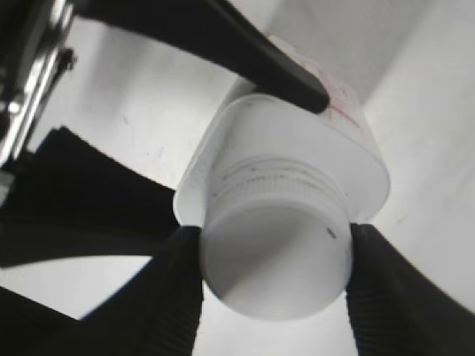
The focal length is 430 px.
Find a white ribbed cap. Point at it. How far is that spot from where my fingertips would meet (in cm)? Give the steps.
Where the fingertips would meet: pixel (276, 257), depth ≈ 12.1 cm
White ribbed cap: pixel (275, 258), depth ≈ 10.3 cm
Forward = object depth - fingertip depth = 10.3 - 12.1 = -1.8 cm
Right of the fingertips ≈ 0.0 cm
Down from the fingertips ≈ -0.4 cm
Total distance = √(forward² + right² + down²) = √((-1.8)² + 0.0² + (-0.4)²) = 1.8 cm
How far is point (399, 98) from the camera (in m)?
0.211
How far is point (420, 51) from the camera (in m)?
0.201
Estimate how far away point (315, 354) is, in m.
0.283
